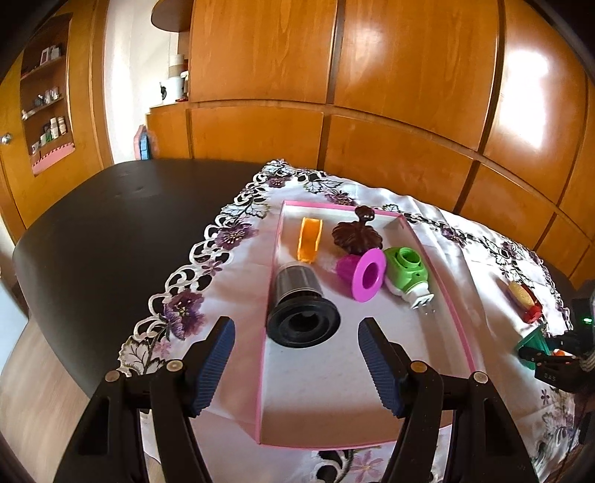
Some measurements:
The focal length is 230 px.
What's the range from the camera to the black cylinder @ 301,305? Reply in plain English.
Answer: I'd say 0.168 m.
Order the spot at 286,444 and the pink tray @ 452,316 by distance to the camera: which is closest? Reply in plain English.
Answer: The spot at 286,444, by the look of it.
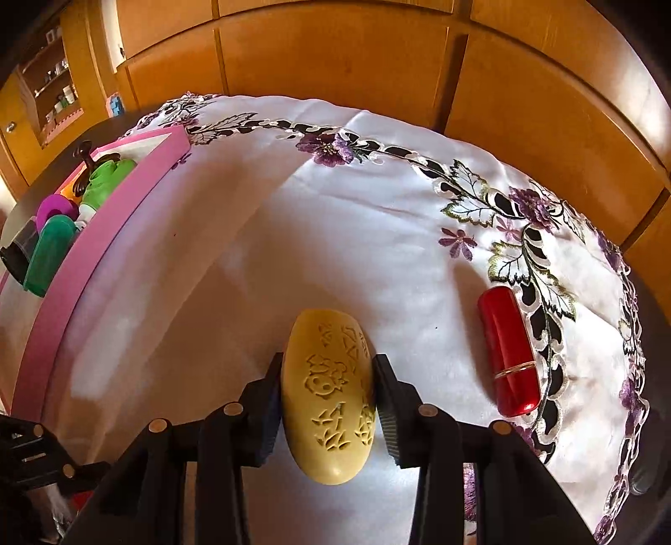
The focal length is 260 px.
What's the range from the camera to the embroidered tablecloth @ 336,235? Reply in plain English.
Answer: I'd say 0.158 m.
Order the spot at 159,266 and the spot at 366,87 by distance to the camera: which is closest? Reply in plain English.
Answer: The spot at 159,266, by the look of it.
